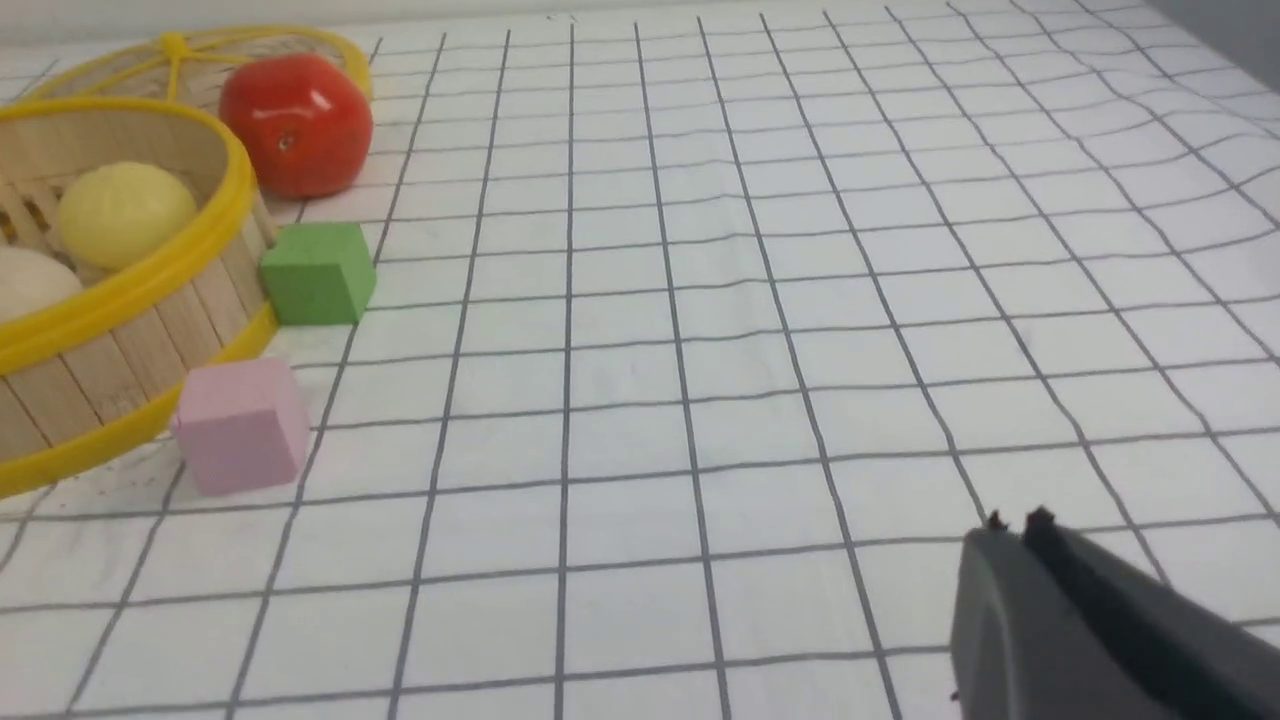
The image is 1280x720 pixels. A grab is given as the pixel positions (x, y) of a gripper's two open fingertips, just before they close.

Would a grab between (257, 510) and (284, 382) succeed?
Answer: Yes

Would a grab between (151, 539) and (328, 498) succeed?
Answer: No

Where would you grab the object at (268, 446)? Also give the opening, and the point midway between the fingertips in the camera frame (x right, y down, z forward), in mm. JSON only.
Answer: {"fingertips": [[174, 457], [335, 430]], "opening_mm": 58, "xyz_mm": [-152, 25, 343]}

